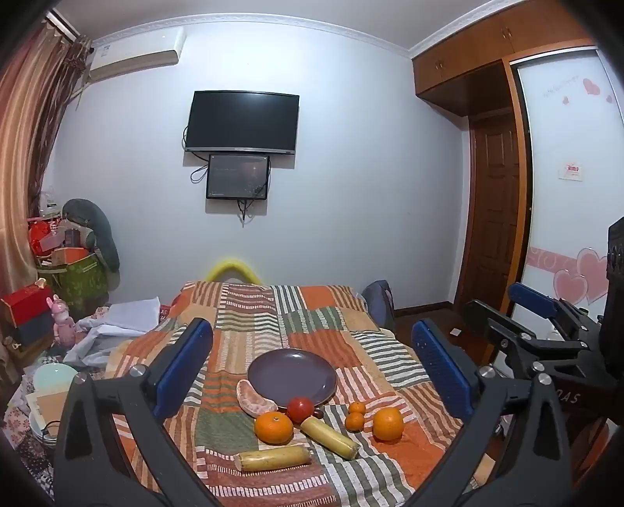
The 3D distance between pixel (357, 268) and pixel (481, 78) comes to 1.79 m.
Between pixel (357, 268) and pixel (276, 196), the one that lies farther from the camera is pixel (357, 268).
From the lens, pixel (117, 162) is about 1.18 m away.
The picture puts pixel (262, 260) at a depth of 1.63 m.
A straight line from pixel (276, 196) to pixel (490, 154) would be 1.93 m long.
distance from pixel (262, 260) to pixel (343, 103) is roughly 1.30 m
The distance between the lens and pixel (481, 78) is 1.04 m.
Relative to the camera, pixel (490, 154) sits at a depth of 1.61 m.
